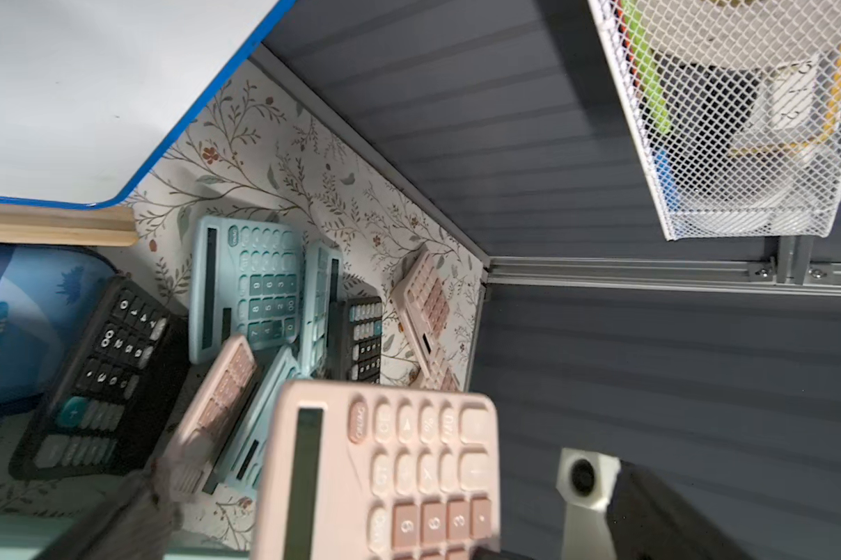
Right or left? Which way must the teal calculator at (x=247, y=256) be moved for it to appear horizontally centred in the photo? Right.
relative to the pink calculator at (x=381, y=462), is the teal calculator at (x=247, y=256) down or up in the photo Up.
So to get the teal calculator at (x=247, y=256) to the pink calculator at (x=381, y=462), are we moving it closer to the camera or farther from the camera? Closer.
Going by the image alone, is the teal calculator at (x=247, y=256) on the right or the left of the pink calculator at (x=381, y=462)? Left.
